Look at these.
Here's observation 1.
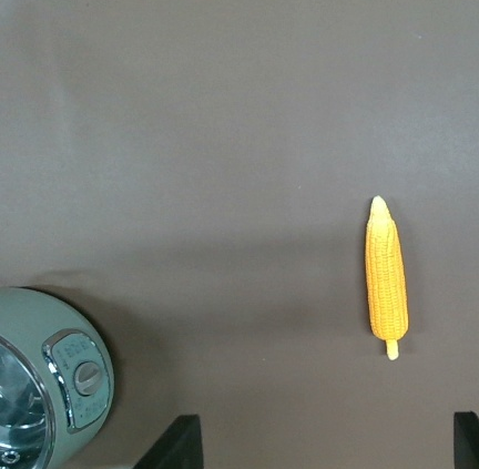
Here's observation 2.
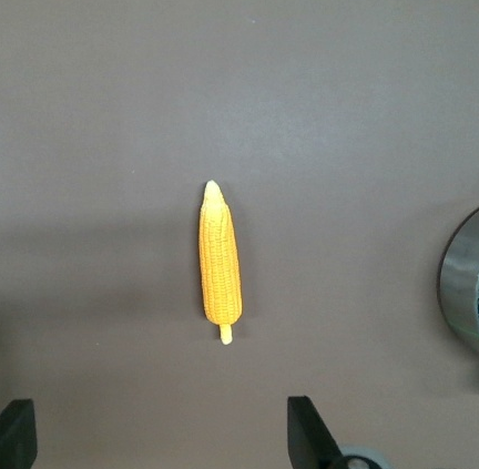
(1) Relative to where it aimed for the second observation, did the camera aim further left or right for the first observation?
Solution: left
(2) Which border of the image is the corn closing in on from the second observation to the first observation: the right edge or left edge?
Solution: right edge
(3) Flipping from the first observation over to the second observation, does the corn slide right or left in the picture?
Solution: left
